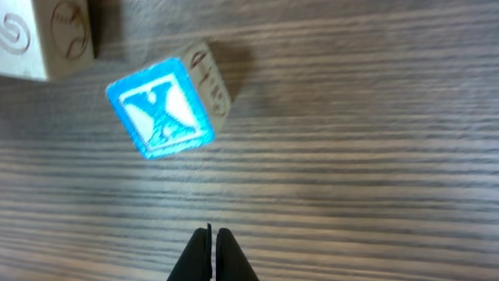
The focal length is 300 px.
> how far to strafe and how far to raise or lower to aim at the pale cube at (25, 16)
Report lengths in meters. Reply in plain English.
Translate 0.059m left and 0.066m up.
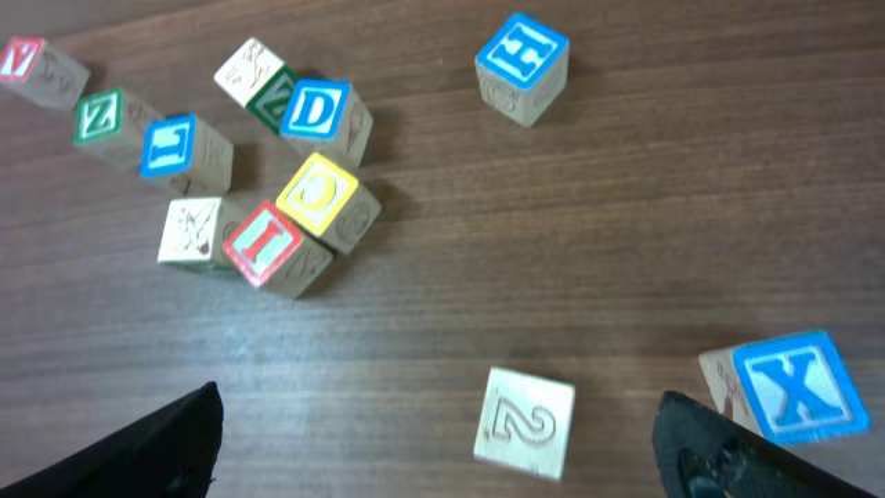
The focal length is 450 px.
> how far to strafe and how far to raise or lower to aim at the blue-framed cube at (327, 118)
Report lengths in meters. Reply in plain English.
Translate 0.052m left and 0.040m up.
